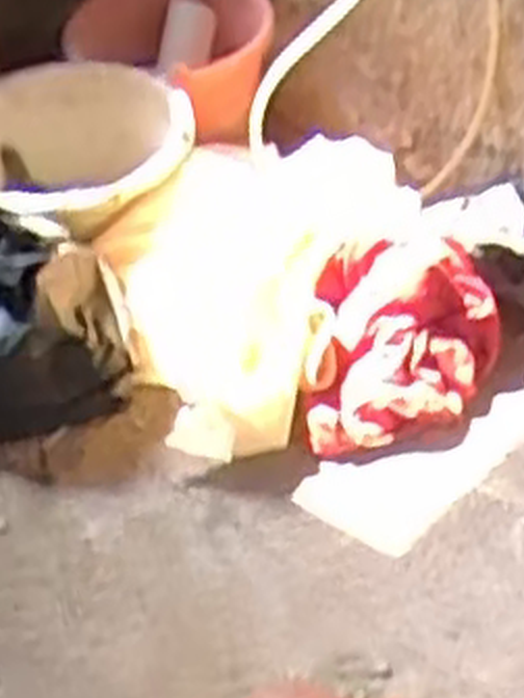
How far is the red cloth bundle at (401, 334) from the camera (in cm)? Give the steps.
Edge pixels: (380, 239), (380, 451)
True size ≈ 20.6 cm
Size in the image = 451 - 239 = 212 px
Focal length ≈ 1170 px
Depth = focal length * true size / size in the image = 1170 * 20.6 / 212 = 113.7 cm
